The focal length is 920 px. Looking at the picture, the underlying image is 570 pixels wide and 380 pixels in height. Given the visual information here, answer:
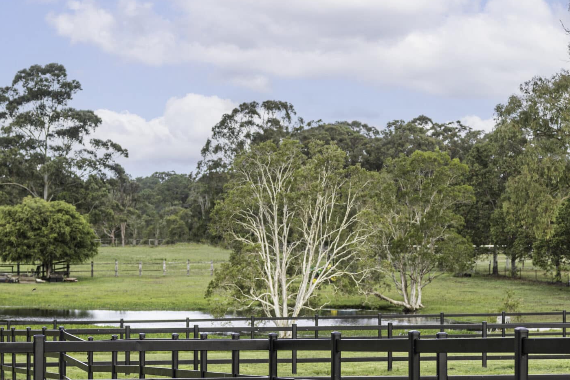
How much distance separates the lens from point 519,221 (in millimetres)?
49522

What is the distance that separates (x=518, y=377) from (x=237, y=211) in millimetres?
30823

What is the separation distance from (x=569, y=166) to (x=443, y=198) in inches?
302

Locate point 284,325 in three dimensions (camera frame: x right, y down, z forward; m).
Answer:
(-0.03, 4.97, 33.81)

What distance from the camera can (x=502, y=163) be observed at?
79402 mm

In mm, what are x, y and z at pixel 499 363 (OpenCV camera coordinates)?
(5267, 4253, 22704)

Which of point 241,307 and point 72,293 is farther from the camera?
point 72,293

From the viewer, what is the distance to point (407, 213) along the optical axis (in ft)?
170

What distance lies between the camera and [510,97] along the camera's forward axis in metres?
67.5

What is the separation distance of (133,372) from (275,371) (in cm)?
743

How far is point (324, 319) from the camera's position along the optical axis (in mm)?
25705

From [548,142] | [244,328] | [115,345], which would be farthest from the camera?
[548,142]

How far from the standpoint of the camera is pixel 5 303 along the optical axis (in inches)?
2436

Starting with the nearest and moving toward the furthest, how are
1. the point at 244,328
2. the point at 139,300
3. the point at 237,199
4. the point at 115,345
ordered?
the point at 115,345 < the point at 244,328 < the point at 237,199 < the point at 139,300

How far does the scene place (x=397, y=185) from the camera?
172ft

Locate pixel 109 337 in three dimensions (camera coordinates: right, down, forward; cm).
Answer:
(-546, 460, 2845)

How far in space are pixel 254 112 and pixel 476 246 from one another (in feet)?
72.4

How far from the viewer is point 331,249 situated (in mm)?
40166

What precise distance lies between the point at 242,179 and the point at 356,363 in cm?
1803

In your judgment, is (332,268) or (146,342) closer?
(146,342)

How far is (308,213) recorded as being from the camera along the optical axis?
3775 cm

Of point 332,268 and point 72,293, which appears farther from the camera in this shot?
point 72,293

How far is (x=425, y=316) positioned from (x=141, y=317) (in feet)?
92.1
